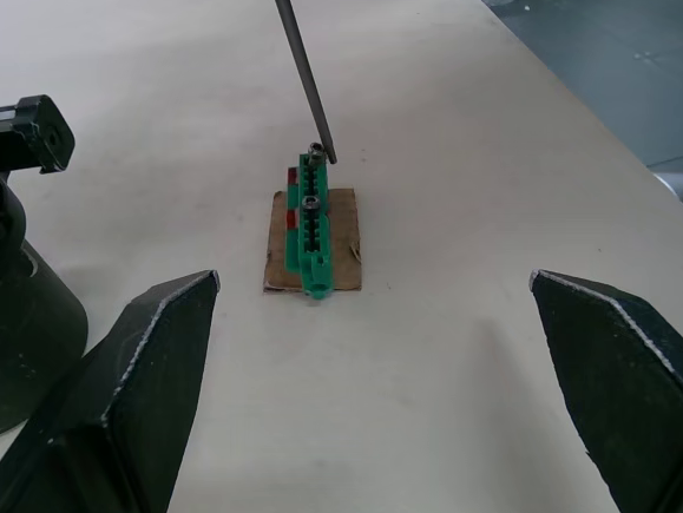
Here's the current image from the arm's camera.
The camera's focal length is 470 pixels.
(1) i need the depth for the small green-and-brown block at (313,230)
(A) 9 in (B) 5 in (C) 3 in
Solution: (B) 5 in
(2) Report the depth value at the point at (533,277).
(A) 6 in (B) 4 in (C) 10 in
Solution: (B) 4 in
(3) How far back from the lens is the point at (153,337)? Roughly is fine.
Solution: 3 in
(4) Looking at this photo, what's the depth of the point at (176,230)?
(A) 6 in (B) 18 in (C) 32 in (D) 10 in
Solution: (A) 6 in
(5) closer one? the point at (380,362) / the point at (641,186)
(A) the point at (380,362) (B) the point at (641,186)
Solution: (A) the point at (380,362)
